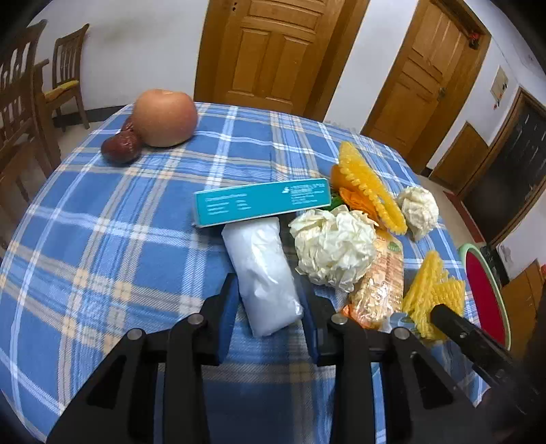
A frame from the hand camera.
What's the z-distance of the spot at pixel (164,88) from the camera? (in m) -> 1.114m
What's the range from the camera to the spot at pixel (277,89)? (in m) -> 1.416m
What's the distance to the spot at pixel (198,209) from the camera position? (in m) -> 0.106m
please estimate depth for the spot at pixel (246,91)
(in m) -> 1.415m
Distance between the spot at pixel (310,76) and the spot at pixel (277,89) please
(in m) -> 0.289m
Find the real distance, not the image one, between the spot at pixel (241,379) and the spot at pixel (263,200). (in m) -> 0.103m
